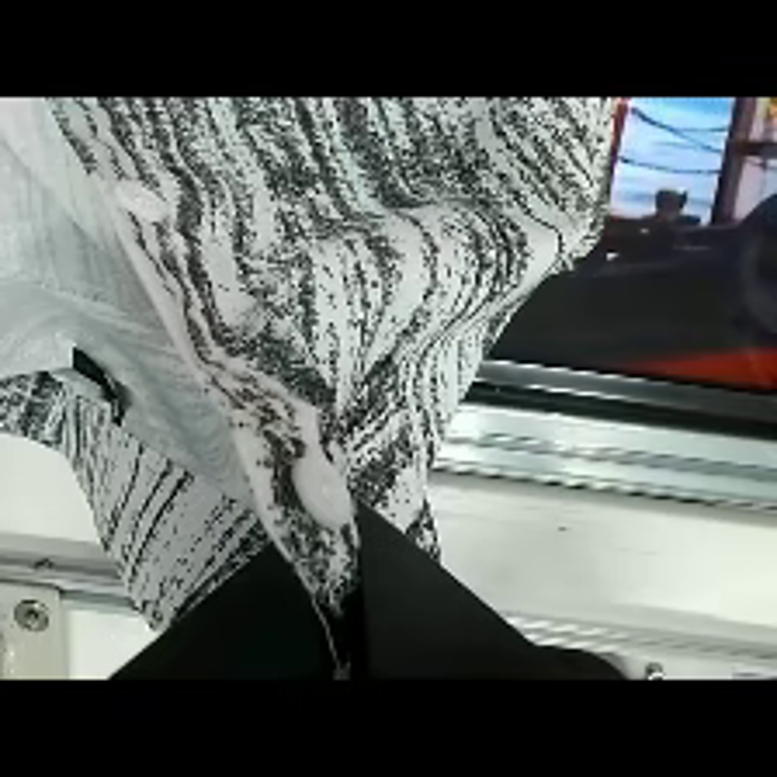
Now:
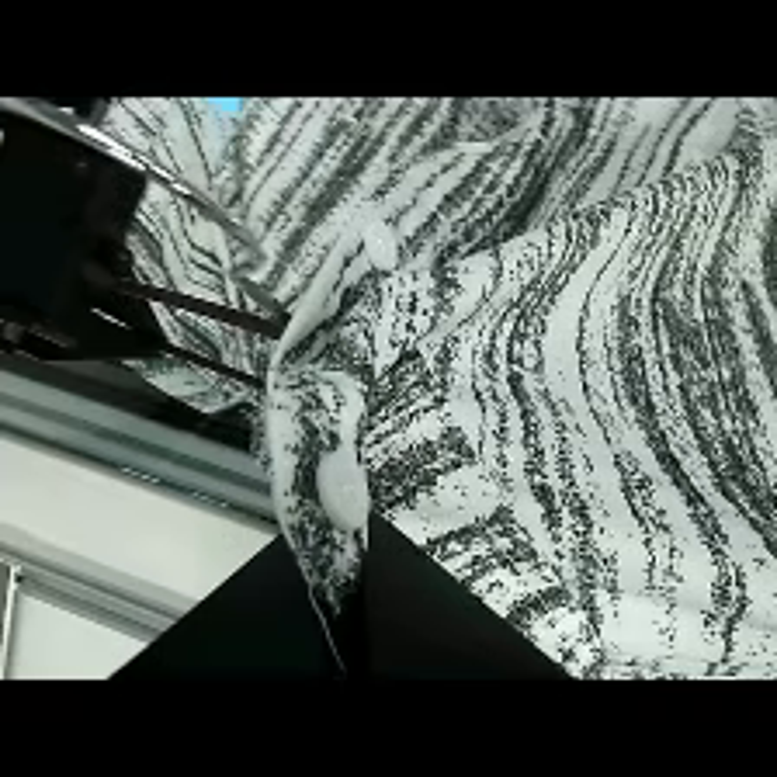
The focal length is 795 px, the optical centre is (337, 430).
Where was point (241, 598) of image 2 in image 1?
on the gripper
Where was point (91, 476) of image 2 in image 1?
out of view
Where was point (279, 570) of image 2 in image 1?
on the gripper
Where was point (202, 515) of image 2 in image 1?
out of view
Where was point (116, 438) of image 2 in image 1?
out of view
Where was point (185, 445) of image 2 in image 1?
out of view
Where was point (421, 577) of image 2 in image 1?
on the gripper
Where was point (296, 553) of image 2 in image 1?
on the gripper
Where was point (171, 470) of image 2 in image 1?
out of view
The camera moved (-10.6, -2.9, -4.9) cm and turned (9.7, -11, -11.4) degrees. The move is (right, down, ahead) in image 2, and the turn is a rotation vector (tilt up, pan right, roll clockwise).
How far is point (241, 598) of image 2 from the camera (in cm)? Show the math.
Match in image 1: it moves with the camera, so can't triangulate
Depth by eye ≈ 10.9 cm
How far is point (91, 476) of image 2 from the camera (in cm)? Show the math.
Match in image 1: out of view, so can't triangulate
Depth by eye ≈ 54.4 cm
